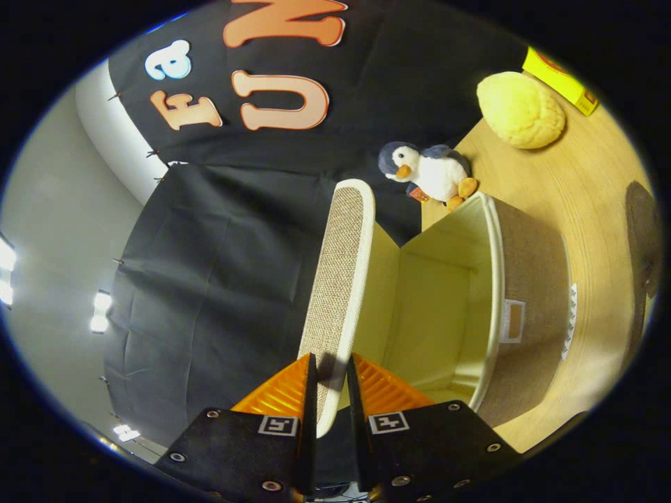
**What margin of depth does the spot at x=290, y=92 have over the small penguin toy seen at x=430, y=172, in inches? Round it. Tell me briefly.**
3 in.

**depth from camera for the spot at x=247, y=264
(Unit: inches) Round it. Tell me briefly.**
Roughly 36 in.

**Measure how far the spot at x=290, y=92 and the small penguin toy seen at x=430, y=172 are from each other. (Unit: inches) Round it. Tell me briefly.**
19 in or so.

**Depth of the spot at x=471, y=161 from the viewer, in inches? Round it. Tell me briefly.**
That's 17 in.

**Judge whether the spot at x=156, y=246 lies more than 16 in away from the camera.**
Yes

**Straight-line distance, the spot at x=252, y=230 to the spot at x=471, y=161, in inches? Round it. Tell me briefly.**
My estimate is 34 in.

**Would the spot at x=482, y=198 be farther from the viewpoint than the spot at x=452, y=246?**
No

